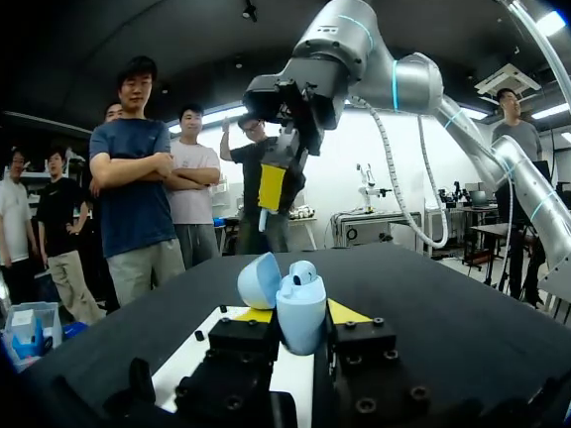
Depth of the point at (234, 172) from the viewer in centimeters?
338.3

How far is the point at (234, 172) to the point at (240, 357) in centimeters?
350.2

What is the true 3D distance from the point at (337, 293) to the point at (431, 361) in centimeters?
22.1

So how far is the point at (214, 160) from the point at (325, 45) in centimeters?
129.4

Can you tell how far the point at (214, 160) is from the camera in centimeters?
134.9

